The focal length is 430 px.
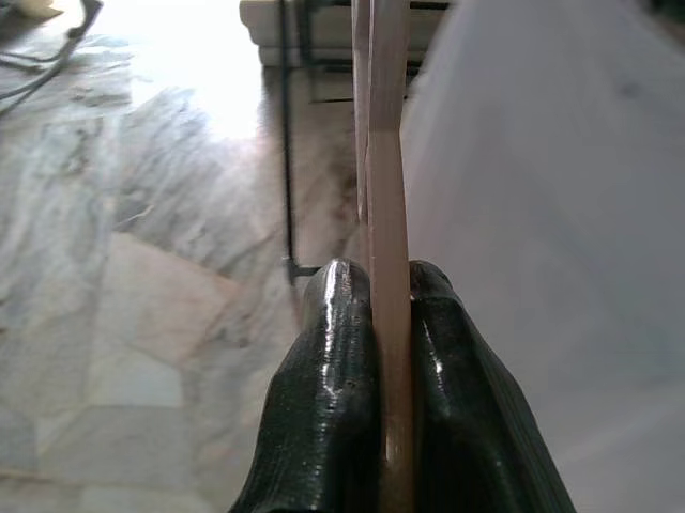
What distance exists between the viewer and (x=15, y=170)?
3.501 ft

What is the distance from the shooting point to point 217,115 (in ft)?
4.005

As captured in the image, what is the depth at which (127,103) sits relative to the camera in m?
1.246

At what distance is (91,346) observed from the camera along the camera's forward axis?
811mm

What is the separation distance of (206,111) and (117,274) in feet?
1.841

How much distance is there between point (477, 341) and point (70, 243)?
3.508 ft

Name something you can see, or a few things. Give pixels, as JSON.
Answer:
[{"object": "thin pale-pink hanger", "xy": [386, 215]}]

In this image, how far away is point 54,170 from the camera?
1071 millimetres

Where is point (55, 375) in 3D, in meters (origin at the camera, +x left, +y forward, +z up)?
(0.523, 0.784, -0.221)

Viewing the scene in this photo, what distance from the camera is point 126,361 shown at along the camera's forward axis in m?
0.797

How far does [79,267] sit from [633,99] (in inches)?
38.76

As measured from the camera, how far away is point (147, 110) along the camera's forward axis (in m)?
1.224

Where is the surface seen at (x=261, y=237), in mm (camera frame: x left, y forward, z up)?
(181, 960, 34)

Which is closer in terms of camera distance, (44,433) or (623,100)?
(623,100)

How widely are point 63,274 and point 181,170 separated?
1.174 ft

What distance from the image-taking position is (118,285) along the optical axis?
0.881 metres

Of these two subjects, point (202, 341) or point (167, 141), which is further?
point (167, 141)

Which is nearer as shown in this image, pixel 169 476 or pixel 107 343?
pixel 169 476
